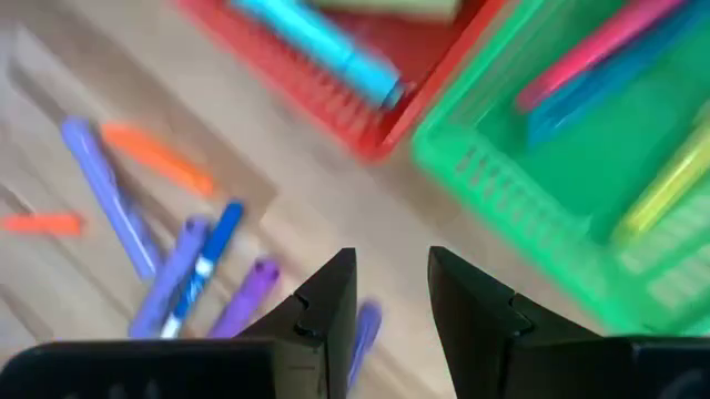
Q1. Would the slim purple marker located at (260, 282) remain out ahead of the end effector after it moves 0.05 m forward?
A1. Yes

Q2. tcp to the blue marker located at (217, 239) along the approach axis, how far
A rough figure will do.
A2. That'd be 0.11 m.

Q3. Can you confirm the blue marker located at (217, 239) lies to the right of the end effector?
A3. No

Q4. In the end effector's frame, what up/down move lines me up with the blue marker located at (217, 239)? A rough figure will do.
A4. The gripper's vertical error to the blue marker located at (217, 239), expressed in its own frame, is 0.05 m down.

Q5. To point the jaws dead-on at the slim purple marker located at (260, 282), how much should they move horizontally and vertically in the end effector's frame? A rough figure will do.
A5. Shift 0.08 m to the left and 0.07 m down.

